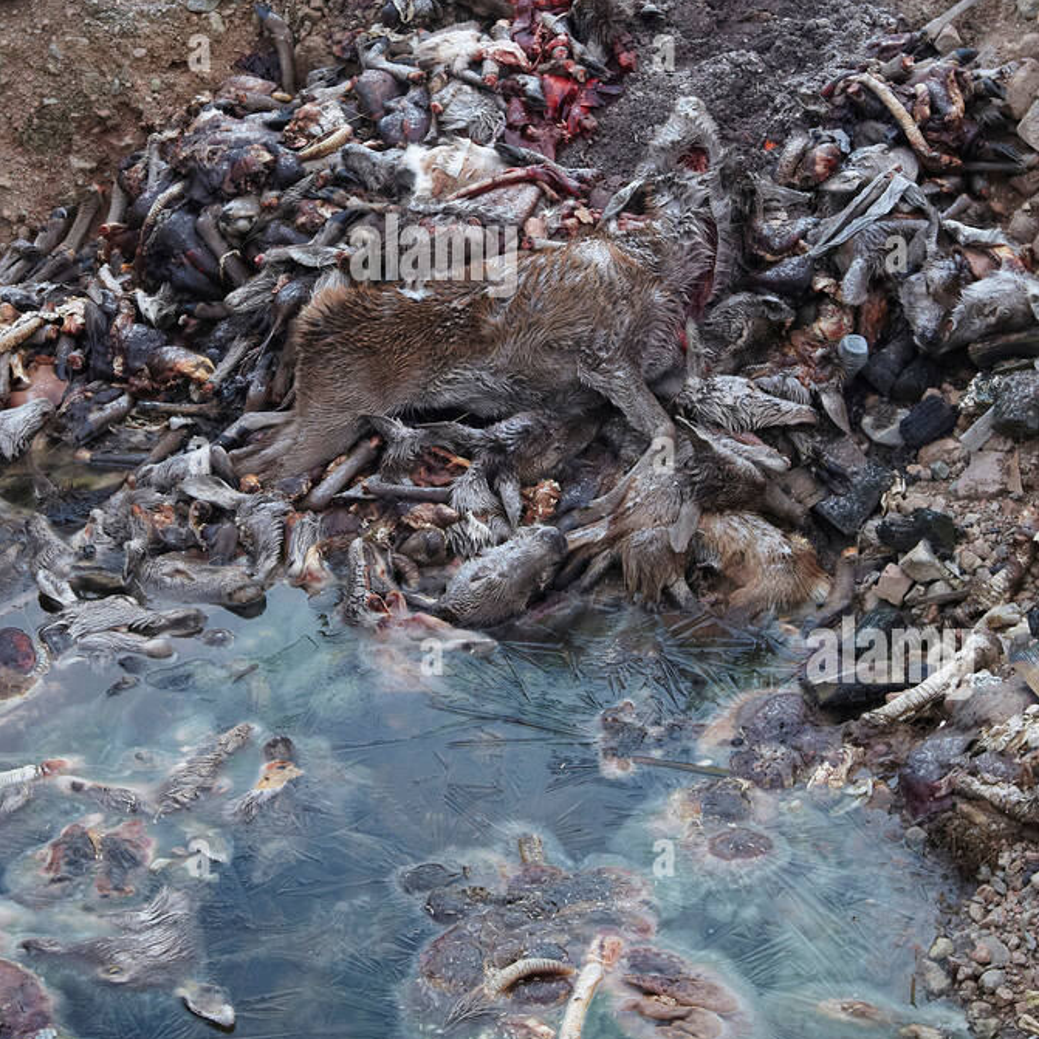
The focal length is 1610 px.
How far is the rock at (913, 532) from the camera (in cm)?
604.7
